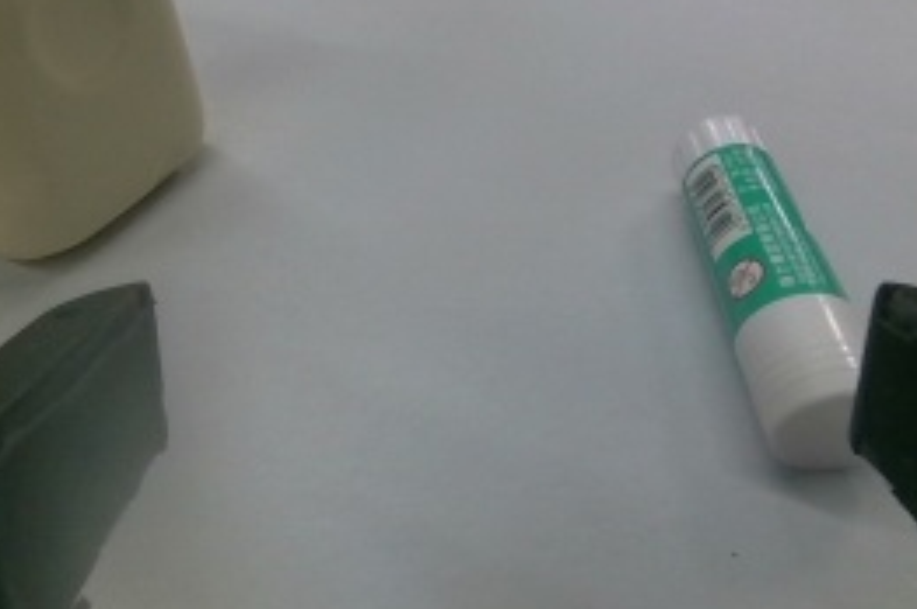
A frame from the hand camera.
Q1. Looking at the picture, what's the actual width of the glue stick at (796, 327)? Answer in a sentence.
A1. The glue stick at (796, 327) measures 2.4 centimetres across.

